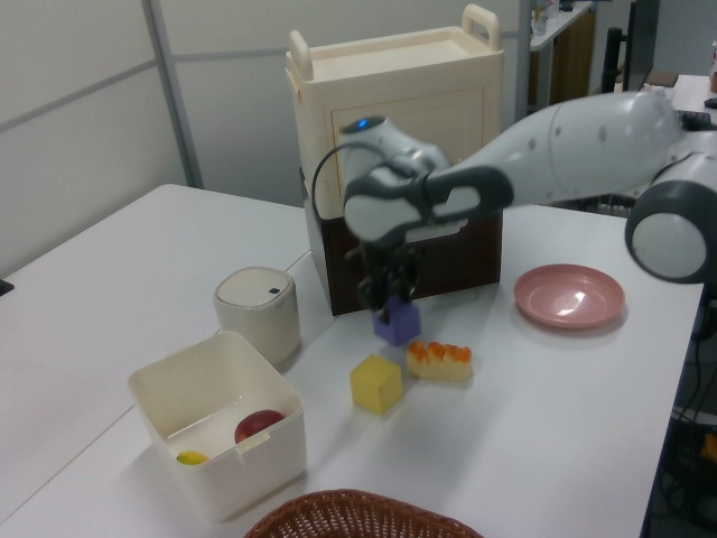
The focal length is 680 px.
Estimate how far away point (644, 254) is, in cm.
65.8
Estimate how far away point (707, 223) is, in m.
0.616
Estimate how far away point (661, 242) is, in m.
0.637
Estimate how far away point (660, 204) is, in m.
0.639
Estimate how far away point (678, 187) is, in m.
0.639
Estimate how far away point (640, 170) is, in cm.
69.6
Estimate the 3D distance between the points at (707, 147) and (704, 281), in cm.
14.4
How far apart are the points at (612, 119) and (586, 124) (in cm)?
2.7
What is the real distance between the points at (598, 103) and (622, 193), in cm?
10.1
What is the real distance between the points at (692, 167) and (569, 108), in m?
0.145
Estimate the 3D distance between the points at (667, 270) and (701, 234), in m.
0.049
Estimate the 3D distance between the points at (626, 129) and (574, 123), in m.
0.058
